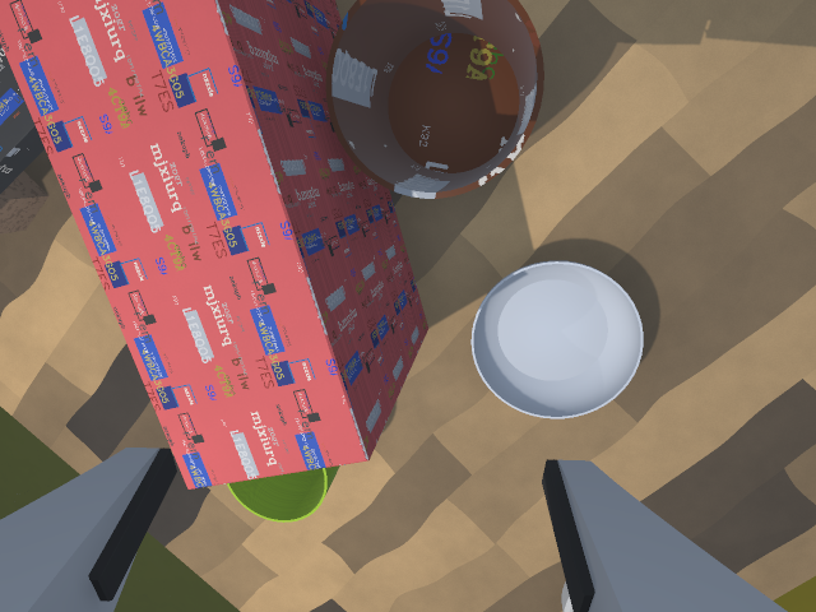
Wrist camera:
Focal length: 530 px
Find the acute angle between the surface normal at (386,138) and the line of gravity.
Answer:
84 degrees
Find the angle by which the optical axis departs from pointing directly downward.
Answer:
19 degrees
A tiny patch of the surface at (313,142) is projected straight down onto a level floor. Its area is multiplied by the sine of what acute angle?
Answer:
0 degrees
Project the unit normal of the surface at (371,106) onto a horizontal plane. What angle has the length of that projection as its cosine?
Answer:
5 degrees
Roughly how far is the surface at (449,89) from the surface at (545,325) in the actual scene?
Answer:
15.9 cm
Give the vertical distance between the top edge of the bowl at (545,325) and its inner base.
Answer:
2.3 cm
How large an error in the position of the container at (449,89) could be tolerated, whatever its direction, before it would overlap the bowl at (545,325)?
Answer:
5.9 cm
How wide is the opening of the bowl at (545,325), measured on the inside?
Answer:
9.9 cm
